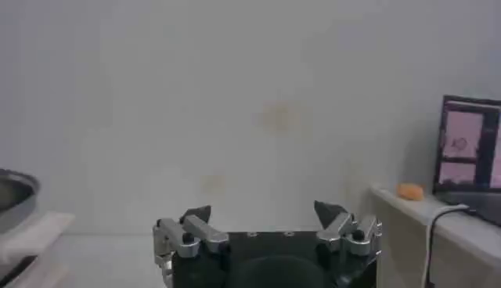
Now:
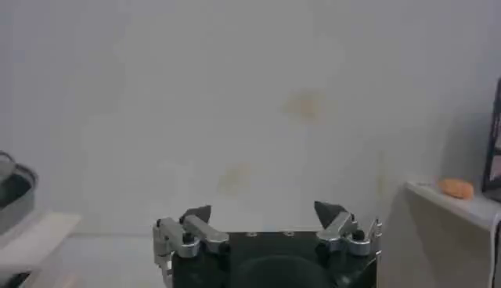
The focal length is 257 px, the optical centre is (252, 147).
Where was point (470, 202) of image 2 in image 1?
[420, 203]
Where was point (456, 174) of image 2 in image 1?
[414, 178]
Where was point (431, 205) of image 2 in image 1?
[393, 207]
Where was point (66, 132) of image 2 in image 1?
[64, 142]
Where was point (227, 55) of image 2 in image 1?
[207, 75]
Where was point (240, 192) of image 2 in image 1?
[220, 195]
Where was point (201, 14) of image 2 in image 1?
[184, 39]
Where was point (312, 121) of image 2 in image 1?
[283, 132]
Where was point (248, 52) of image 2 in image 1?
[225, 72]
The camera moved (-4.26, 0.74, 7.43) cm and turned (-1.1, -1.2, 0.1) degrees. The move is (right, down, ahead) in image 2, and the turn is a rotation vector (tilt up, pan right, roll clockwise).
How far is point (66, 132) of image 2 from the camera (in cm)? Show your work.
Match in image 1: (64, 142)
Lens distortion: small
Without the rotation = (64, 142) rotated by (1.1, 1.2, -0.1) degrees = (72, 137)
Shift in x = 72 - 66 = 6 px, too small to triangulate
Depth ≈ 50.7 cm
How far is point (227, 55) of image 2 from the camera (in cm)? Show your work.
Match in image 1: (207, 75)
Lens distortion: small
Without the rotation = (207, 75) rotated by (1.1, 1.2, -0.1) degrees = (212, 70)
Shift in x = 212 - 227 = -15 px
Pixels from centre = 212 - 252 = -40 px
Depth = (focal length · move right - pixels from centre · move ahead) / shift = (257 · (-4.26) - (-40) · 7.43) / (-15) = (-1094.82 - (-297.2)) / (-15) = -797.62 / (-15) = 53.2 cm
